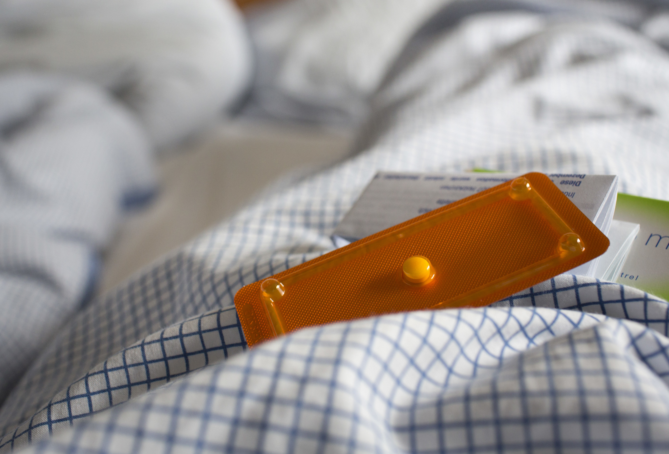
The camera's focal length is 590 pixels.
Between the surface at (414, 341) and the surface at (629, 237), the one that comes first in depth is the surface at (414, 341).
The camera sees the orange blister pack at a depth of 152 millimeters.
The surface at (170, 292) appears at a camera distance of 209 millimeters.
Measured from the camera, the surface at (623, 253) is 162 millimeters away.
